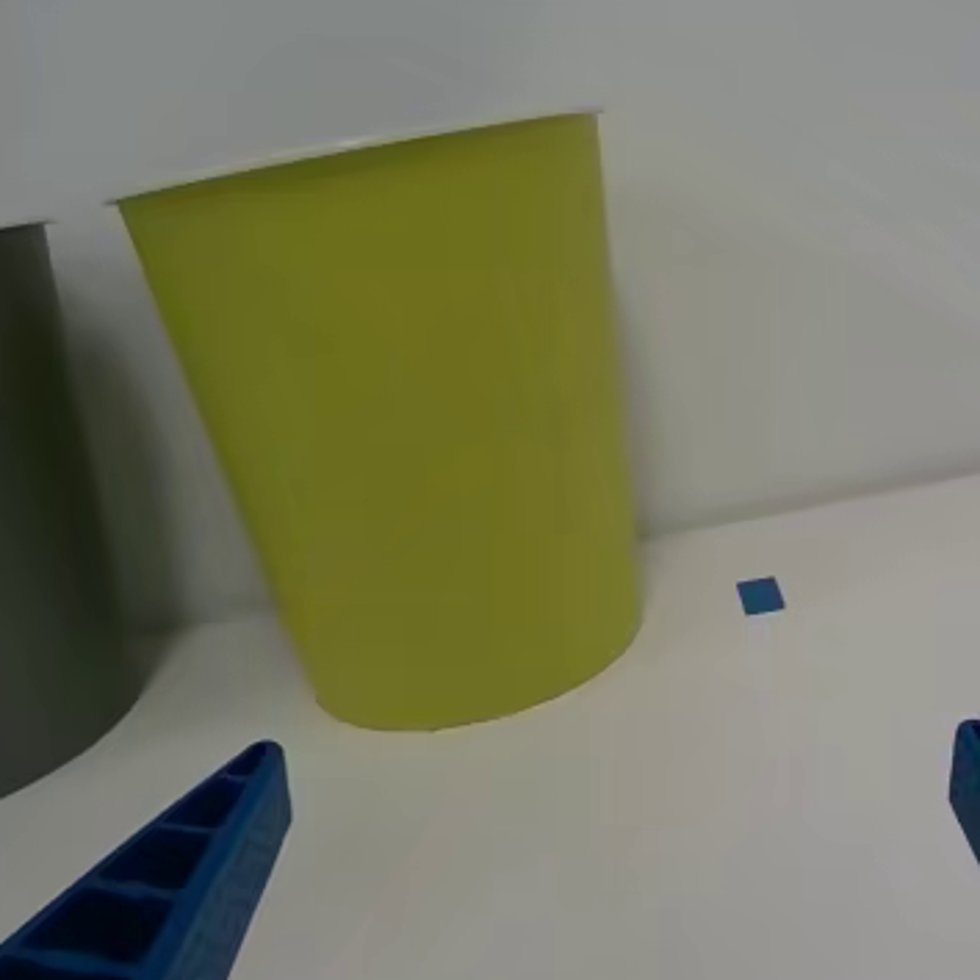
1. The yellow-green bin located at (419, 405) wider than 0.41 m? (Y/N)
N
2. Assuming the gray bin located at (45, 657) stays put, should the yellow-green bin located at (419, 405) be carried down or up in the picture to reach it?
down
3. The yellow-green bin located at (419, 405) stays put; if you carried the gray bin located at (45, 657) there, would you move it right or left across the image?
right
